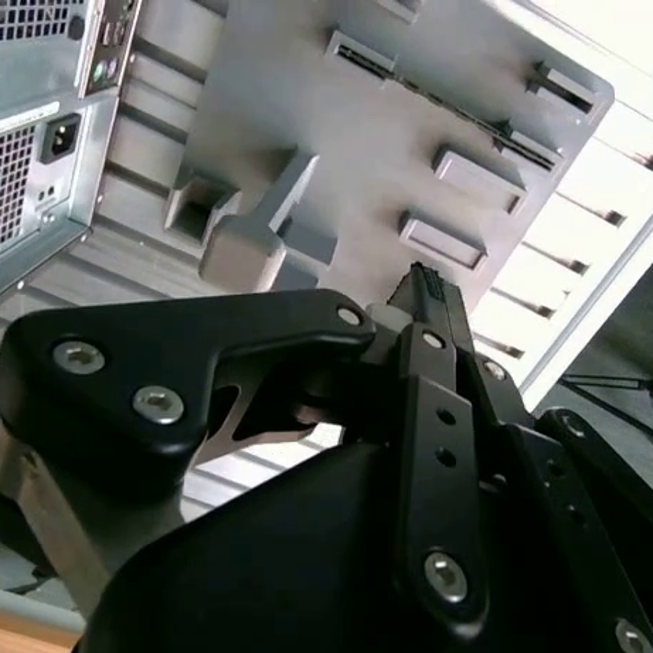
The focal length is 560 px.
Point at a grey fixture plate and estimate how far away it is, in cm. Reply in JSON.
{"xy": [279, 95], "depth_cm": 33.0}
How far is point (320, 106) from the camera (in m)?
0.332
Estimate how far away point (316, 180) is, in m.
0.355
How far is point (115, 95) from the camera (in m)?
0.327
